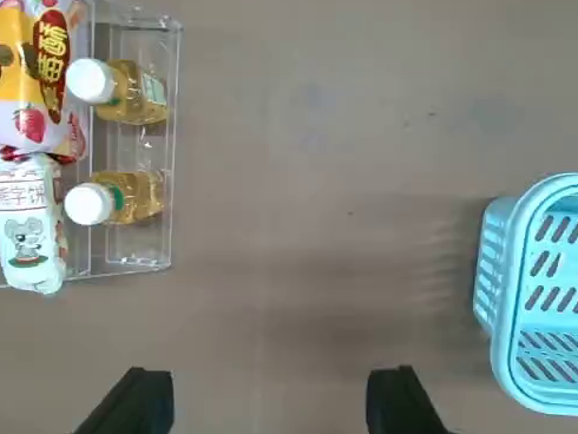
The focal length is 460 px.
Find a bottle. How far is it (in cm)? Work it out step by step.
Position in the image: (126, 93)
Edge pixels: (115, 121), (118, 60)
Apparent size = sqrt((118 - 115)**2 + (121 - 60)**2) = 61 px
Physical size ~ 6.5 cm
Distance = focal length * physical size / apparent size = 460 * 6.5 / 61 = 49.0 cm
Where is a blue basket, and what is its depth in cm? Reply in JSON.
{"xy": [575, 290], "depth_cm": 60.7}
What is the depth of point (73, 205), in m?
0.442
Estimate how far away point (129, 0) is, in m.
0.565
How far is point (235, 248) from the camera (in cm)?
60.9
